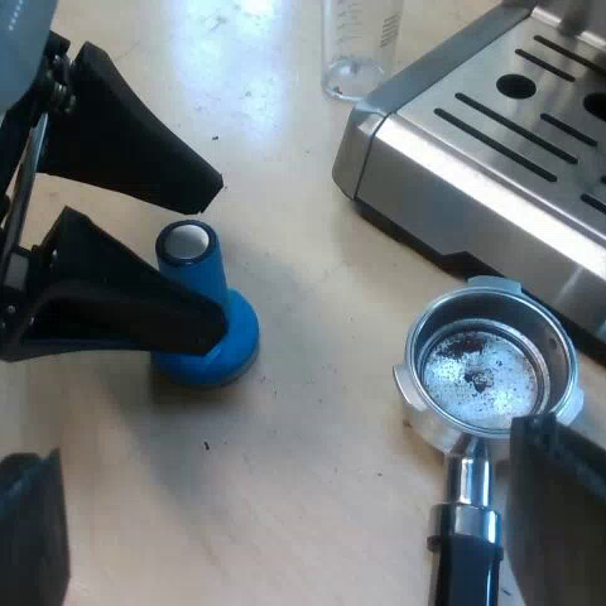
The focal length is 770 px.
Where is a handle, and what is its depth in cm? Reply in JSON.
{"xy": [467, 561], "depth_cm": 26.2}
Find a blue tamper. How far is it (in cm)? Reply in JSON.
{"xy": [187, 246], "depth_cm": 30.1}
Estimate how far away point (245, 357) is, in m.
0.340
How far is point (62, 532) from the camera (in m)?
0.107
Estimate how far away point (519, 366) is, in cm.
29.2
